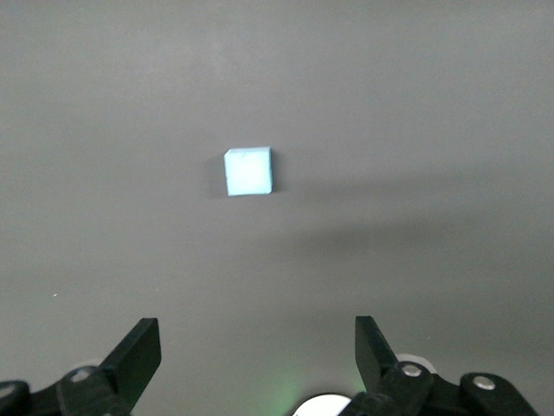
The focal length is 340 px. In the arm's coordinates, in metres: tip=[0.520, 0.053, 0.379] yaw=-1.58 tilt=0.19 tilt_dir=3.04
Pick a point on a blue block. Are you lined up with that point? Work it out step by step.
Blue block: pixel (248, 172)
Where the gripper would land: (277, 184)
Offset right in the picture ~ -0.037 m
Offset up in the picture ~ 0.031 m
Picture right, in the arm's axes = (cos(yaw), sin(yaw)) = (cos(-1.58), sin(-1.58)) = (-0.009, -1.000)
Picture up, in the arm's axes = (-sin(yaw), cos(yaw)) = (1.000, -0.009)
Move = offset right * picture right + offset up * picture up = -0.037 * (-0.009, -1.000) + 0.031 * (1.000, -0.009) = (0.031, 0.037) m
New position = tip + move = (0.520, 0.053) + (0.031, 0.037) = (0.551, 0.090) m
Length of the move = sqrt(0.031**2 + 0.037**2) = 0.048 m
Lined up (within 0.02 m)? 0.048 >= 0.02, so no
